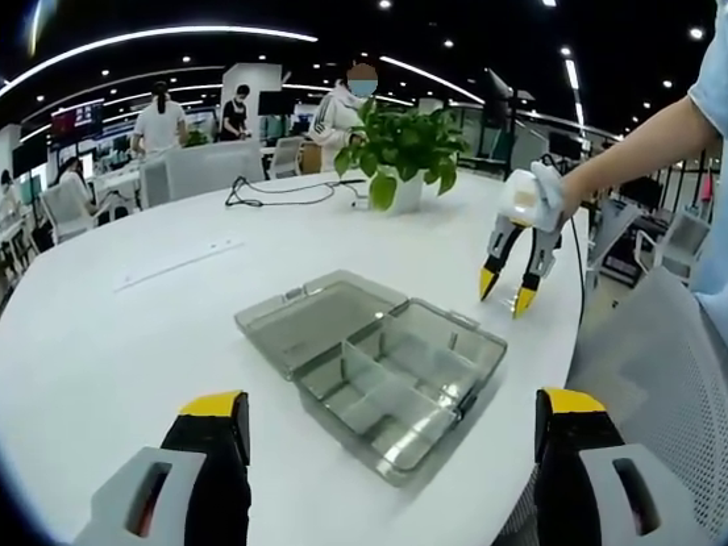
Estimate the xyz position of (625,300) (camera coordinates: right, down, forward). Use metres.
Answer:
(0.323, 0.036, 0.228)

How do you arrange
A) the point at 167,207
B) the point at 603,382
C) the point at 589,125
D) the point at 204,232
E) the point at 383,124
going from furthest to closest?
the point at 589,125
the point at 167,207
the point at 383,124
the point at 204,232
the point at 603,382

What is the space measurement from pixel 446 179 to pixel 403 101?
5207 mm

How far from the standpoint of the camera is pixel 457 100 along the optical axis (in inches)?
176.95

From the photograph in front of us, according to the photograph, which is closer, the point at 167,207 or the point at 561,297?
the point at 561,297

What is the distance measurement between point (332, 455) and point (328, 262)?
0.325 m

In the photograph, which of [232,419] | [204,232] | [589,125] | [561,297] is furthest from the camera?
[589,125]

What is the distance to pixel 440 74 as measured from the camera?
162.55 inches

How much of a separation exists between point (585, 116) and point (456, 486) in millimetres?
6187

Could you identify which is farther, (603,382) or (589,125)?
(589,125)

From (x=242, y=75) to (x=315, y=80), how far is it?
1.475 m

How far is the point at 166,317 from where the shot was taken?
0.995ft

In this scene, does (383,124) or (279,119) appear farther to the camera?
(279,119)

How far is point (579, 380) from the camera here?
0.238m

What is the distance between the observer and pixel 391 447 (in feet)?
0.611

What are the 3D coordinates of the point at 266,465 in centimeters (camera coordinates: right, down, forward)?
(-7.8, 14.5, 16.5)

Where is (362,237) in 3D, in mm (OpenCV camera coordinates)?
(-3, -73, 565)

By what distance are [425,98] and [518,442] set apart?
5.845m

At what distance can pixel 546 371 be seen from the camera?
0.818ft

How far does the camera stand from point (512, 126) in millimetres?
1734

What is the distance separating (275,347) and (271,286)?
6.40 inches

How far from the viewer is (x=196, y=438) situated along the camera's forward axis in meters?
0.067

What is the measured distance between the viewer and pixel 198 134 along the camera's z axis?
2383 millimetres
